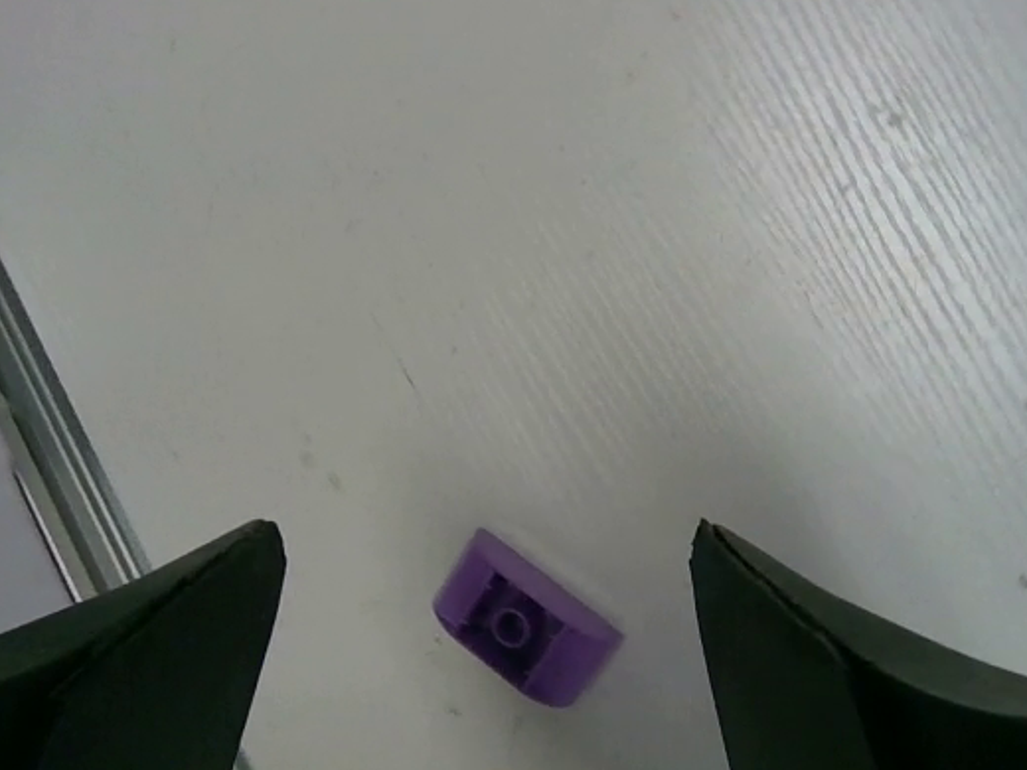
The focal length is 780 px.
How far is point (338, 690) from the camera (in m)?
0.313
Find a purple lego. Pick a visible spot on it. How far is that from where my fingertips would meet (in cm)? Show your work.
Where the fingertips would meet: at (485, 542), depth ≈ 14.9 cm
Purple lego: at (532, 632), depth ≈ 25.7 cm
Forward = object depth - fingertip depth = 25.7 - 14.9 = 10.8 cm
Right of the fingertips ≈ 1.1 cm
Down from the fingertips ≈ 4.2 cm
Total distance = √(forward² + right² + down²) = √(10.8² + 1.1² + 4.2²) = 11.6 cm
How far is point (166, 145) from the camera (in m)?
0.316
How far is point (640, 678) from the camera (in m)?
0.268
